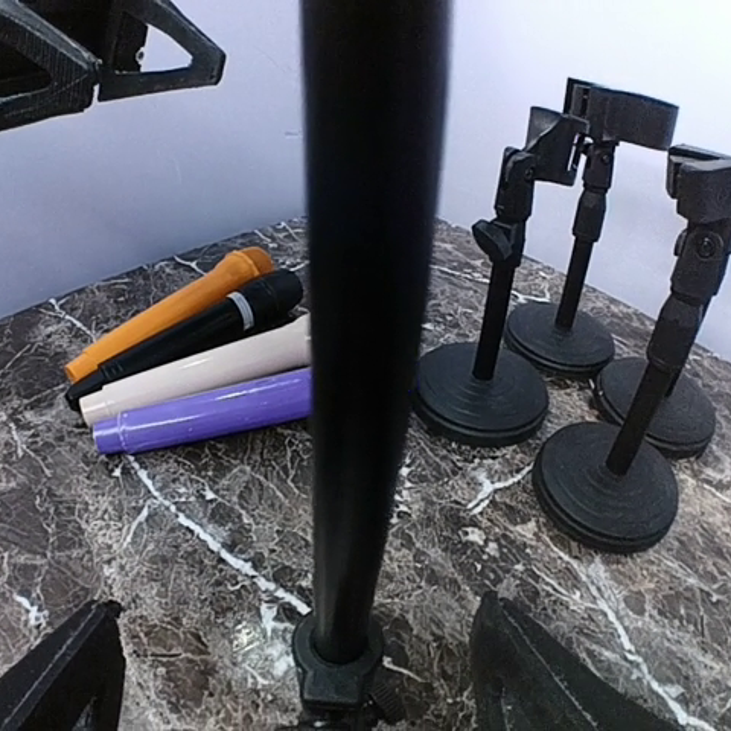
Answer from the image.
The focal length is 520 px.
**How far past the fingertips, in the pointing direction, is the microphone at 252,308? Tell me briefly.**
The microphone at 252,308 is 14.6 inches ahead.

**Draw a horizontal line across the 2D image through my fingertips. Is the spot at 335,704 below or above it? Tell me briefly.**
In the 2D image, the spot at 335,704 is below the fingertips.

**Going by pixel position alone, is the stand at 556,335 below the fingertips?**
No.

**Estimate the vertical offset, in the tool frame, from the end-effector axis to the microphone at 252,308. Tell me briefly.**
Shift 2.5 inches down.

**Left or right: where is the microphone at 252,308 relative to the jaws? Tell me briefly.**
Left, that's it.

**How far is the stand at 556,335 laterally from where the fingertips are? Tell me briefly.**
9.1 inches to the right, more or less.

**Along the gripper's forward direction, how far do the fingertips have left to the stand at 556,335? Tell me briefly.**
Roughly 13.3 inches ahead of the tips.

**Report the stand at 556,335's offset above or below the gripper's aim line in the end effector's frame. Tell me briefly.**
Move the gripper 2.9 inches down.

